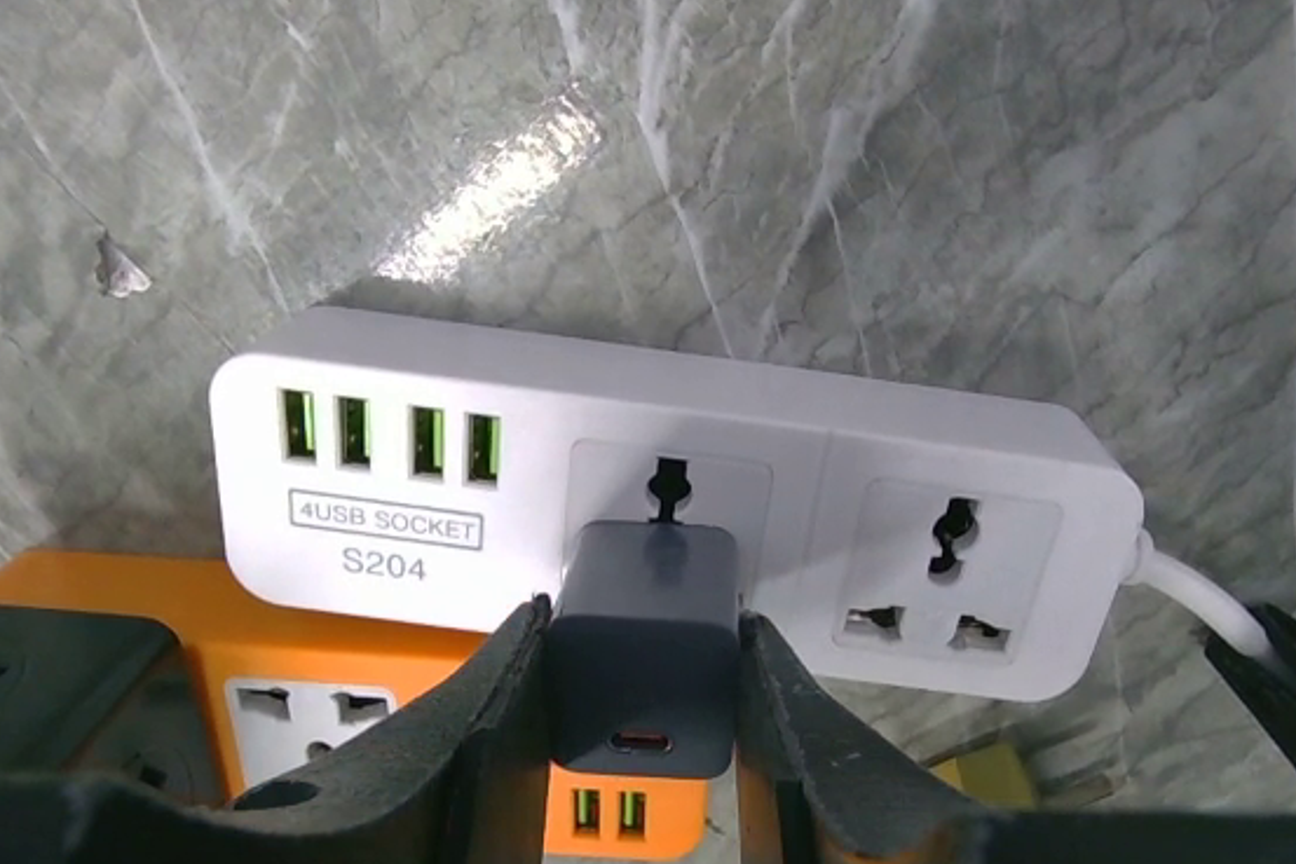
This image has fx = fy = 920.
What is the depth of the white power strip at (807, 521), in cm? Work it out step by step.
True size ≈ 15.8 cm
Edges: (216, 444), (1129, 563)
Size in pixels = sqrt((1129 - 216)^2 + (563 - 444)^2) = 921 px
Distance from the camera = focal length * true size / size in pixels = 920 * 15.8 / 921 = 15.8 cm
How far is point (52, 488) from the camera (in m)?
0.194
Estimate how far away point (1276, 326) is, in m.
0.169
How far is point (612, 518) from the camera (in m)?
0.157
